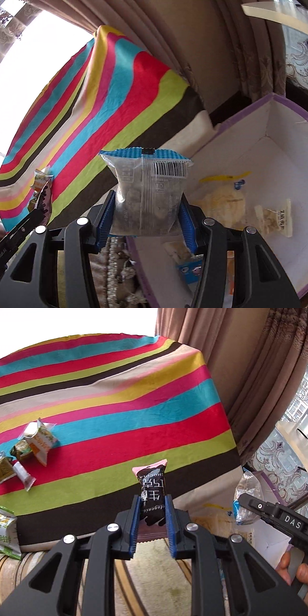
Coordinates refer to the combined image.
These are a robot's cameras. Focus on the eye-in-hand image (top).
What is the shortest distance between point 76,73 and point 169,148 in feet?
1.813

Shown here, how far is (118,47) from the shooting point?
226mm

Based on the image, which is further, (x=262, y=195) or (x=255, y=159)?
(x=255, y=159)

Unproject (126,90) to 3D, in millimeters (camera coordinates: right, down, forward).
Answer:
(-54, -129, 274)

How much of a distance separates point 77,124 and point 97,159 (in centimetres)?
20.7

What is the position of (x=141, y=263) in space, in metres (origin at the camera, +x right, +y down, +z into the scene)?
(-0.014, 0.145, 0.154)

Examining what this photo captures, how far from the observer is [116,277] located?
120mm

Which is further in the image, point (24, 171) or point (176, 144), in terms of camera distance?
point (24, 171)

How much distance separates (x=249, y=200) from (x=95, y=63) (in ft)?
1.455

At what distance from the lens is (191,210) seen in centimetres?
8.9

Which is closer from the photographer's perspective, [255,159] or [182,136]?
[182,136]

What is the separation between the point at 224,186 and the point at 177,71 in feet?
1.591

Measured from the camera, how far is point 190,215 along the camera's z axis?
0.275ft

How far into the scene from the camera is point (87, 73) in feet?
1.108

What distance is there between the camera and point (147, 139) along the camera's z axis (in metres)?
0.205

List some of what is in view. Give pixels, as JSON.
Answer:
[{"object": "box", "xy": [287, 151]}]

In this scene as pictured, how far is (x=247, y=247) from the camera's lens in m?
0.052

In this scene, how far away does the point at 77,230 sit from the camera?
2.49 inches
